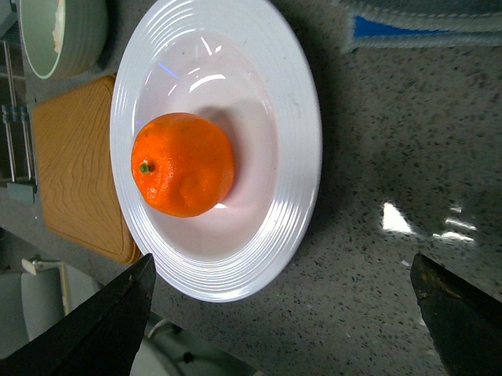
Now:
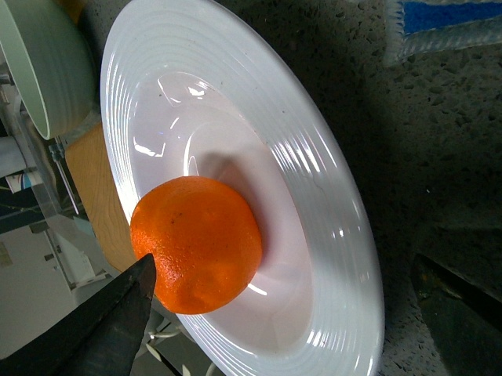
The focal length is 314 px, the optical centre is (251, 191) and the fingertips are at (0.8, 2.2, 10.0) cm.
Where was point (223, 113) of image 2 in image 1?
[229, 75]
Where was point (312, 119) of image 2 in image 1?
[302, 64]
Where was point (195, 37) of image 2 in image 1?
[235, 10]
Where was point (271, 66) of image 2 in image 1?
[283, 31]
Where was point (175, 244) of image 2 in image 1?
[181, 145]
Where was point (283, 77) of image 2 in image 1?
[289, 37]
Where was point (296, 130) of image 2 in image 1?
[289, 69]
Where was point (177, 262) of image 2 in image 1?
[179, 158]
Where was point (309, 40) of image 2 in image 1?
[300, 35]
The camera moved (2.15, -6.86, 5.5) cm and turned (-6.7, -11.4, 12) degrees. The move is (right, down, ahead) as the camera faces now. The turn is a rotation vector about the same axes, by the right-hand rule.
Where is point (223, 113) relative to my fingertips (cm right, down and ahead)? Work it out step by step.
Match in image 1: (229, 75)
Lens distortion: small
Corrected for the turn = (229, 75) rotated by (6.7, 11.4, -12) degrees = (263, 33)
Parallax in y = 33 - 113 = -80 px
Pixels from centre = 33 - 191 = -158 px
Depth = (focal length * move down - pixels from centre * move ahead) / parallax = (314 * (-6.86) - (-158) * 5.5) / (-80) = (-2154.04 - (-869)) / (-80) = -1285.04 / (-80) = 16.1 cm
Right of the camera = (x - centre x) * depth / focal length = (223 - 251) * 16.1 / 314 = -1.4 cm
Down from the camera = (y - centre y) * depth / focal length = (113 - 191) * 16.1 / 314 = -4.0 cm
Offset = (right, down, depth) - fingertips = (-1.4, -4.0, 16.1) - (0.8, 2.2, 10.0) = (-2.2, -6.2, 6.1) cm
Is that point where the fingertips would close? no
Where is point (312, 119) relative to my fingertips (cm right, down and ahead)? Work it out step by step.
Match in image 1: (302, 64)
Lens distortion: small
Corrected for the turn = (302, 64) rotated by (6.7, 11.4, -12) degrees = (339, -4)
Parallax in y = -4 - 119 = -123 px
Pixels from centre = -4 - 191 = -195 px
Depth = (focal length * move down - pixels from centre * move ahead) / parallax = (314 * (-6.86) - (-195) * 5.5) / (-123) = (-2154.04 - (-1072.5)) / (-123) = -1081.54 / (-123) = 8.8 cm
Right of the camera = (x - centre x) * depth / focal length = (312 - 251) * 8.8 / 314 = 1.7 cm
Down from the camera = (y - centre y) * depth / focal length = (119 - 191) * 8.8 / 314 = -2.0 cm
Offset = (right, down, depth) - fingertips = (1.7, -2.0, 8.8) - (0.8, 2.2, 10.0) = (0.9, -4.2, -1.2) cm
Is that point where the fingertips would close? no
